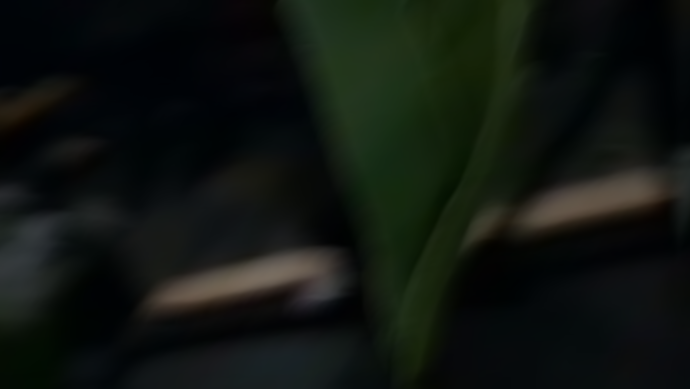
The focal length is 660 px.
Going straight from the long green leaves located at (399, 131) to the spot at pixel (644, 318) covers 23.1 inches.
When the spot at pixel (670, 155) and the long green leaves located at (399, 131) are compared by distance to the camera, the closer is the long green leaves located at (399, 131).
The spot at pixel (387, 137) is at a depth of 4.1 inches.
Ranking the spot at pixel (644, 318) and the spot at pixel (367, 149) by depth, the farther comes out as the spot at pixel (644, 318).
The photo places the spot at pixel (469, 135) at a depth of 4.1 inches.
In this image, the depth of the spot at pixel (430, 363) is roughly 3.6 inches.
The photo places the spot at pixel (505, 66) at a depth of 4.1 inches.
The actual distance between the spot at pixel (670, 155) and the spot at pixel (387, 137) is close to 23.9 inches.
